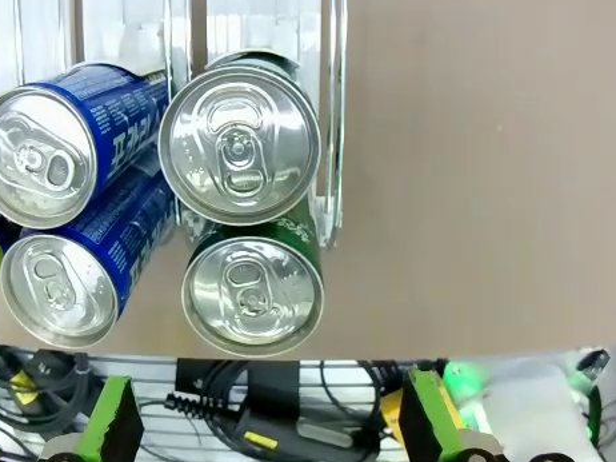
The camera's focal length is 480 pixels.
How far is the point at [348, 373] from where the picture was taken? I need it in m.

Somewhere near 0.552 m.

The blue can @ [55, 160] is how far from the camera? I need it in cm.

Its depth is about 14.6 cm.

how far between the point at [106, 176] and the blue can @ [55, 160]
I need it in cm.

roughly 2.0 cm

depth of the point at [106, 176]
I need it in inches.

I'd say 6.3 in.

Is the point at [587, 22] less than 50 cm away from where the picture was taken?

Yes

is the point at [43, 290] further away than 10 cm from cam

Yes

